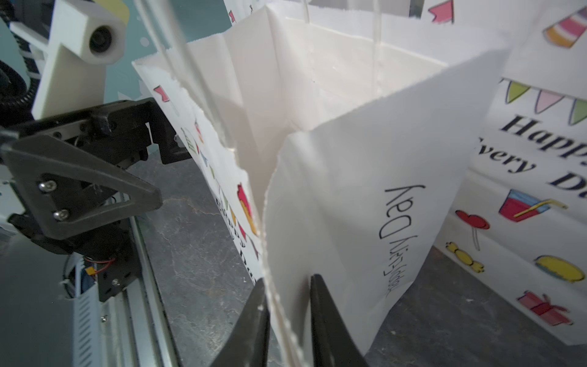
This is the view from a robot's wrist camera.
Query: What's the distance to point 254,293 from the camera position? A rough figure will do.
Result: 3 inches
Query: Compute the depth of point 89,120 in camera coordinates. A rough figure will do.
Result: 7 inches
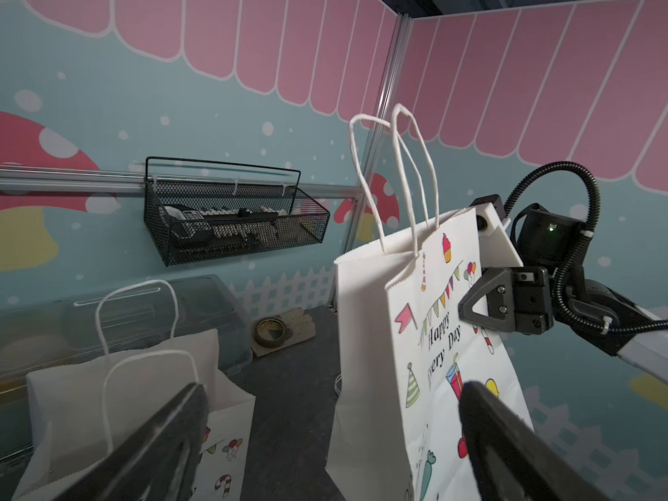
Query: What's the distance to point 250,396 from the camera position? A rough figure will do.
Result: 14 inches
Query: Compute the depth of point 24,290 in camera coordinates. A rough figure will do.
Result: 18 inches
